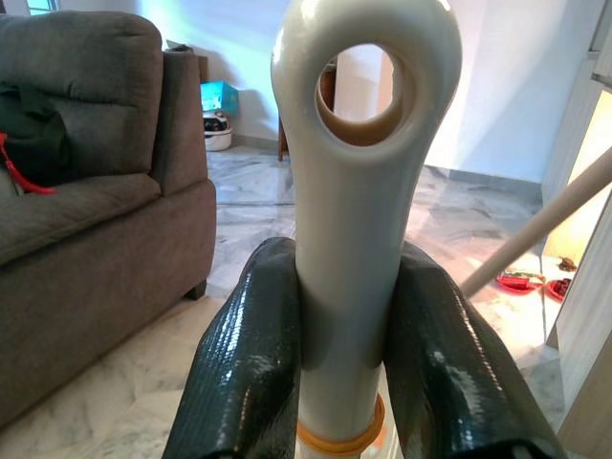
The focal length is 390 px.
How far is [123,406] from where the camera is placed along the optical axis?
0.997 metres

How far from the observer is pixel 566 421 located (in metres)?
0.919

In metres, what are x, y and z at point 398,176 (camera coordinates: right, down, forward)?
(0.015, -0.008, 0.064)

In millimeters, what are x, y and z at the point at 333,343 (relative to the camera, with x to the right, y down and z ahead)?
(5, 25, 79)

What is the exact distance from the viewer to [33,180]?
0.899 metres

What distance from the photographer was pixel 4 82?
42.45 inches

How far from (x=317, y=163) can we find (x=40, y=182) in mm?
1065

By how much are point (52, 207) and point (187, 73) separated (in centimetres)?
49.5

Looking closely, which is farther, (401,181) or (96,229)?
(96,229)

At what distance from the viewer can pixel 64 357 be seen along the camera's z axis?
91.5 cm

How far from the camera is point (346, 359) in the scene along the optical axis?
8.2cm

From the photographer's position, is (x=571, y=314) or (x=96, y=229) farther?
(x=571, y=314)

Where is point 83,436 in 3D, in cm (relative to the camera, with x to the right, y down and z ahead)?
(-54.4, 51.9, 91.9)

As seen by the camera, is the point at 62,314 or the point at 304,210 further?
the point at 62,314

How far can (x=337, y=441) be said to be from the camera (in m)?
0.097

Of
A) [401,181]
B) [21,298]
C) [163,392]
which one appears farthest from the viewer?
[163,392]

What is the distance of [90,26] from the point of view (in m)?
0.920

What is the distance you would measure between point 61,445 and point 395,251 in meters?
1.146

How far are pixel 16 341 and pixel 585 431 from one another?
1.320 meters

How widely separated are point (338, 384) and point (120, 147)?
1031 mm

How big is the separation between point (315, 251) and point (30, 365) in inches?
41.21

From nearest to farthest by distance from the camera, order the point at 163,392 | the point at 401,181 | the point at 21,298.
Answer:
the point at 401,181, the point at 21,298, the point at 163,392

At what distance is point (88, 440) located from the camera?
913 millimetres
